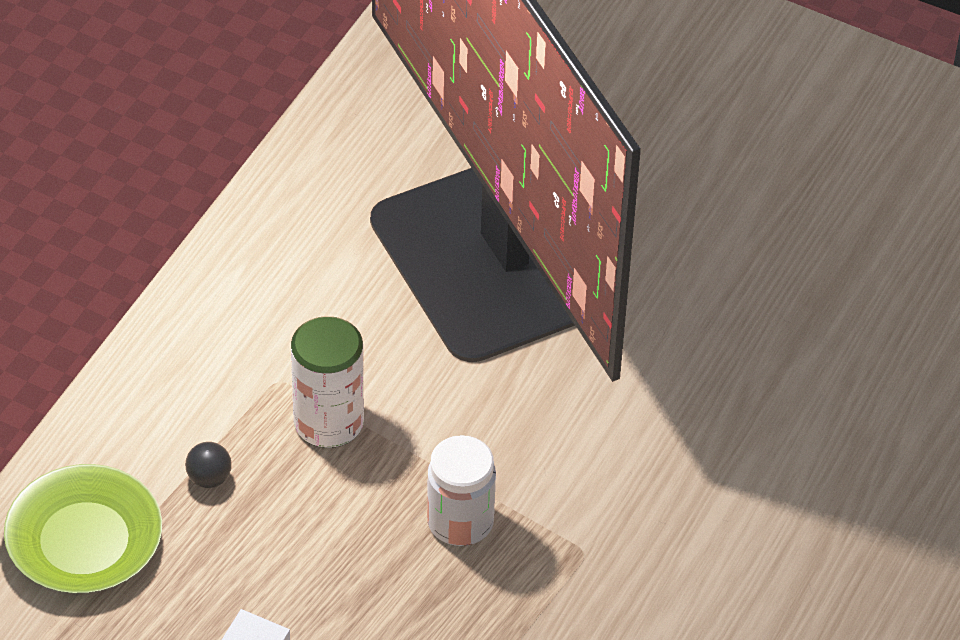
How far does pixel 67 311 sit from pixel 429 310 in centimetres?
114.5

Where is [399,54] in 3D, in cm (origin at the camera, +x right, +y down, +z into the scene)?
(-7.9, -26.1, 323.7)

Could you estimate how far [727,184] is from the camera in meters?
3.29

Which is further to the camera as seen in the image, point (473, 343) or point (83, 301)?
point (83, 301)

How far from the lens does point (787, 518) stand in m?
3.03

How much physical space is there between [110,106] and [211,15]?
215 mm

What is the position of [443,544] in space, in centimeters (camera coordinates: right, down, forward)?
(-3.3, 20.5, 300.5)

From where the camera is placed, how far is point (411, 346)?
3.15 m

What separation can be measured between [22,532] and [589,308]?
554 mm

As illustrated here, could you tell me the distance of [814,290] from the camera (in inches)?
126.15

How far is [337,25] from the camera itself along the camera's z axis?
178.47 inches

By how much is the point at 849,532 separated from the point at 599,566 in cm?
23.5

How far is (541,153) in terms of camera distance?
116.34 inches

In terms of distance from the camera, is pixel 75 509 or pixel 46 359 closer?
pixel 75 509

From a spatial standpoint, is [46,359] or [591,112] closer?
[591,112]

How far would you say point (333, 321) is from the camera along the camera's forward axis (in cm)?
301.0

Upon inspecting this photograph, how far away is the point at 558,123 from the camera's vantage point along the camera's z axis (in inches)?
113.69

